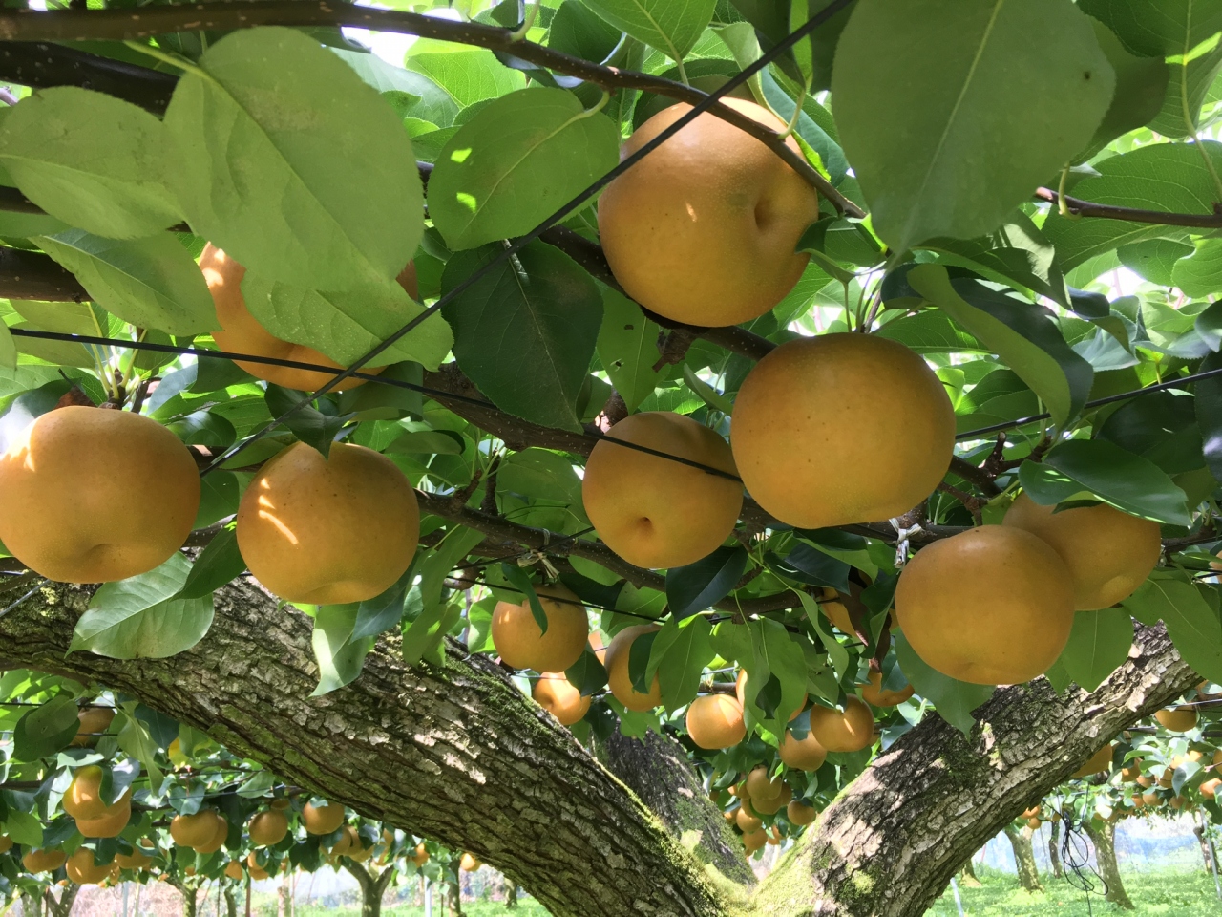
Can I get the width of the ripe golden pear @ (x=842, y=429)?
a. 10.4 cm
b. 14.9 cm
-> a
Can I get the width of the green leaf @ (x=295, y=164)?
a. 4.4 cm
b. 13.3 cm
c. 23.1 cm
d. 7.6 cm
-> d
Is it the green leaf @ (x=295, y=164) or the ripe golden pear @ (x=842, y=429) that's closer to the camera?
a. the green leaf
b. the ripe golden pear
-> a
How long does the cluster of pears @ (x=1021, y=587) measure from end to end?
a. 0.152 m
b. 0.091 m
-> a
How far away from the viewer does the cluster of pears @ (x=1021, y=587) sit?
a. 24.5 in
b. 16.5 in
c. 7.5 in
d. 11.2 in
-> a
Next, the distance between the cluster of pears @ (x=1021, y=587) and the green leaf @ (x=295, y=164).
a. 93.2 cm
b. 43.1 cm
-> b
